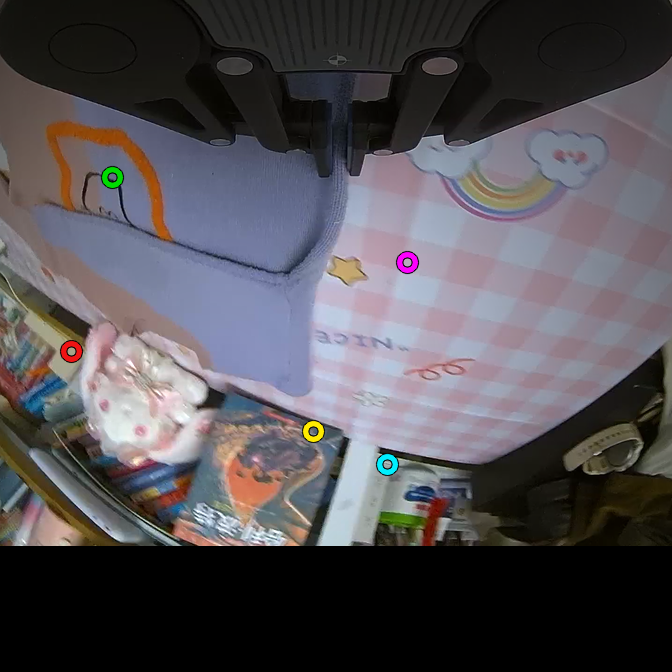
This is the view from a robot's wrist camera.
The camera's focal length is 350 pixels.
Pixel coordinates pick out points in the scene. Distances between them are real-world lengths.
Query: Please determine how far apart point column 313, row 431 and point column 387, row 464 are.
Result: about 17 centimetres
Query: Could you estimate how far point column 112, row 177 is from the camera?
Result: about 21 centimetres
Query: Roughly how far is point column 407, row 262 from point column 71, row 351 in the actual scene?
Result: about 65 centimetres
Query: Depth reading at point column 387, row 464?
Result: about 51 centimetres
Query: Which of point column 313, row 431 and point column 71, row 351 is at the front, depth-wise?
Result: point column 313, row 431
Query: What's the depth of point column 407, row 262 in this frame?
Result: about 20 centimetres
